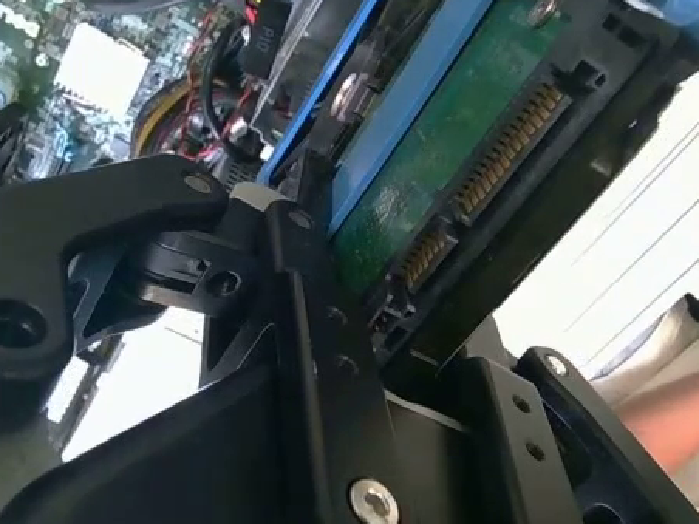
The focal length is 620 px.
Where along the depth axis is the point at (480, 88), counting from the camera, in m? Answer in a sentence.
The point at (480, 88) lies at roughly 0.105 m from the camera.
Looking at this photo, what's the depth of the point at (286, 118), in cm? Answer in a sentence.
The camera is separated from the point at (286, 118) by 23.9 cm.
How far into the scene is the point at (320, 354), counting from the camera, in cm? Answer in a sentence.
The point at (320, 354) lies at roughly 8.4 cm from the camera.
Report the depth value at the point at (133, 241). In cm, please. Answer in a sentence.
The distance from the camera to the point at (133, 241) is 9.7 cm.
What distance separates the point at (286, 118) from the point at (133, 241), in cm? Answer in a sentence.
The distance separating the point at (286, 118) and the point at (133, 241) is roughly 15.2 cm.
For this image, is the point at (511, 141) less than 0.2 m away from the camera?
yes
